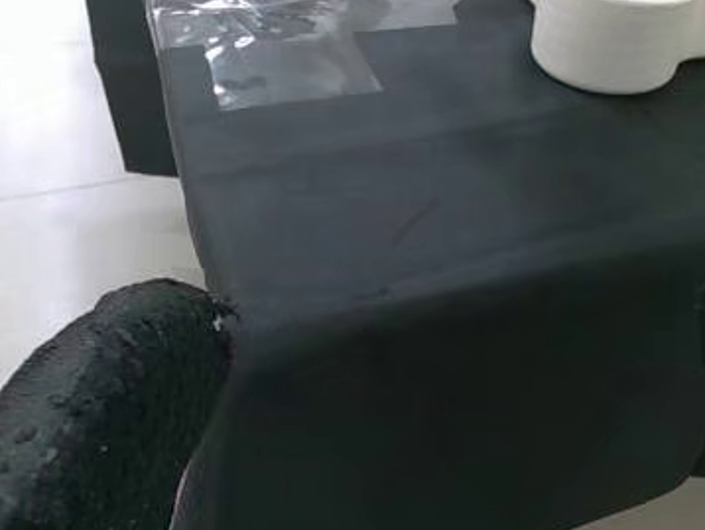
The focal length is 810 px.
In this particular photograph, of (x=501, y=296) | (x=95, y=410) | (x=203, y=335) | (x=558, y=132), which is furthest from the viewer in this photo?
(x=558, y=132)

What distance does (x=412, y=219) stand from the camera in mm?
214

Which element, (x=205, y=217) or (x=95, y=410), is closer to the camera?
(x=95, y=410)

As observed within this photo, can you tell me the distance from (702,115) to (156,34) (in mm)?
194

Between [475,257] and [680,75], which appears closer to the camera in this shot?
[475,257]

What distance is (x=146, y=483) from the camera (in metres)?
0.079

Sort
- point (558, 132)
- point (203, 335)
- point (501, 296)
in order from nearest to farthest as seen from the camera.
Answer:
point (203, 335) → point (501, 296) → point (558, 132)

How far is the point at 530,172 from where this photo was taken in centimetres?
23.0

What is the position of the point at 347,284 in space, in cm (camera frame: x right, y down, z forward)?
(-0.1, 0.5, 19.5)

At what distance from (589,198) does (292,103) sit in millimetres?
99

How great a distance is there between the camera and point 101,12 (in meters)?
0.952

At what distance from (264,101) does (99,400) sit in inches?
7.82

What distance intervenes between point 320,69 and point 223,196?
0.249ft

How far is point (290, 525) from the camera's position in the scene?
0.677 feet

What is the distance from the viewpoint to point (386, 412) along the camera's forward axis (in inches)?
7.82

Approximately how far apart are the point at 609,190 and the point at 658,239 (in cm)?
2.3

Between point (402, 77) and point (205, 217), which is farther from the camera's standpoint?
point (402, 77)

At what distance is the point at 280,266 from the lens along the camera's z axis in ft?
0.657

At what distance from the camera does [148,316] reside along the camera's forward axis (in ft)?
0.279

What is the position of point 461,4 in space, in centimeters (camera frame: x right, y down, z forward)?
(4.3, -10.3, 31.4)

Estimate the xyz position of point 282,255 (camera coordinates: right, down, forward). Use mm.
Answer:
(-18, -2, 203)

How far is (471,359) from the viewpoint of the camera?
0.200 meters

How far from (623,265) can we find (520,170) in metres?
0.045
